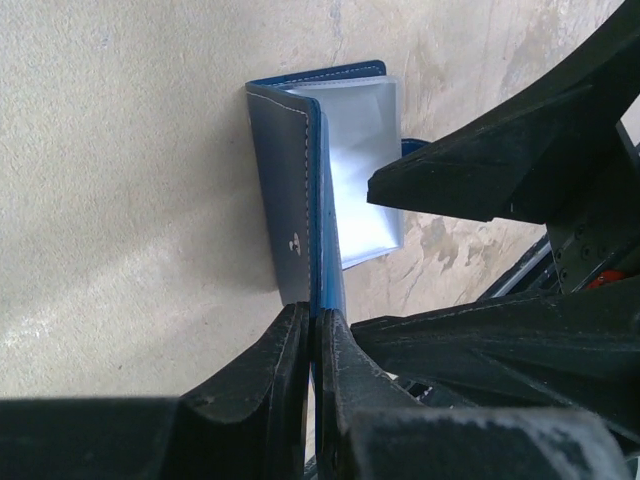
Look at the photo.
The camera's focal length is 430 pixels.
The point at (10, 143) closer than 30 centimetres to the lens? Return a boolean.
True

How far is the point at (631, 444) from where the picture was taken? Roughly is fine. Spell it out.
Eleven centimetres.

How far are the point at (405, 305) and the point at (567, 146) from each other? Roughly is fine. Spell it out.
Seventeen centimetres.

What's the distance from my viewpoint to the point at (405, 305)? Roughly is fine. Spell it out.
Twenty-nine centimetres.

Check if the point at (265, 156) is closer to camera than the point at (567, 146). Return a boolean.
False

